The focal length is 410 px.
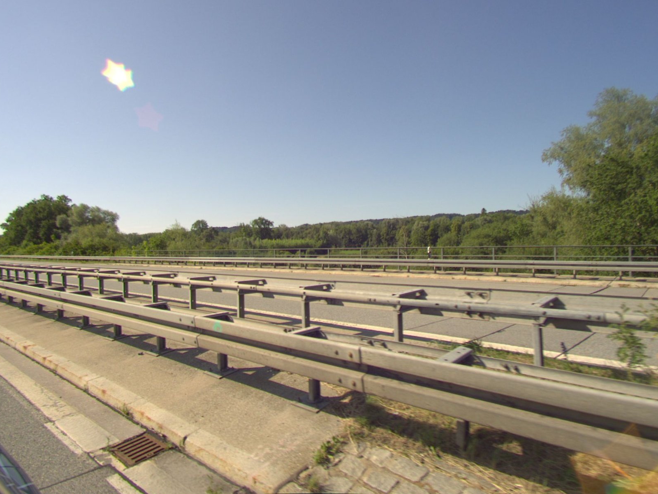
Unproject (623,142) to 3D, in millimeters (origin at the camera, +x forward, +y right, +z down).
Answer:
(30951, 21697, -7498)

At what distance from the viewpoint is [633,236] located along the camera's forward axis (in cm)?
1911

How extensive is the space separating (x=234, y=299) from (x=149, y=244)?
4690cm

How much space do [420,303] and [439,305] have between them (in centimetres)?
17

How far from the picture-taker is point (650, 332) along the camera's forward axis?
2721 millimetres

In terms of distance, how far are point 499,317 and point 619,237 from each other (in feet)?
69.6

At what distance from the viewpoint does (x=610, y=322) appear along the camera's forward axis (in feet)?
11.0

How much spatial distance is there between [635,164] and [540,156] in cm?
1706

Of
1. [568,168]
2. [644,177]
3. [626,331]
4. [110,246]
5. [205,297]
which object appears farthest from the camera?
[110,246]

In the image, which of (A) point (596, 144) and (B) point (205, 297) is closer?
(B) point (205, 297)

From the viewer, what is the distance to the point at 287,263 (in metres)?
23.9

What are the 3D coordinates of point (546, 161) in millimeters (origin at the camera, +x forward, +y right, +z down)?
(35621, 18583, -7113)

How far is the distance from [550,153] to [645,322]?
126 ft

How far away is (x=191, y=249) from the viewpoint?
51.1 meters

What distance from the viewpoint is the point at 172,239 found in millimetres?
50049

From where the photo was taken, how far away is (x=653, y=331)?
3.23 meters

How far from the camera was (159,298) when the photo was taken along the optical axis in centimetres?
1008

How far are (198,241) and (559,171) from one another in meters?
39.6

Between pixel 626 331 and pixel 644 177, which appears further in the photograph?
pixel 644 177

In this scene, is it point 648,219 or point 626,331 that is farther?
point 648,219

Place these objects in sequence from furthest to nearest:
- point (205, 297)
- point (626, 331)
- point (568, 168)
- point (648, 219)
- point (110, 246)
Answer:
point (110, 246) → point (568, 168) → point (648, 219) → point (205, 297) → point (626, 331)

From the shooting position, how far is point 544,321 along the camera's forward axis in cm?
371

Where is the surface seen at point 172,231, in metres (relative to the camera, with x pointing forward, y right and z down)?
(50.76, -19.64, -1.86)
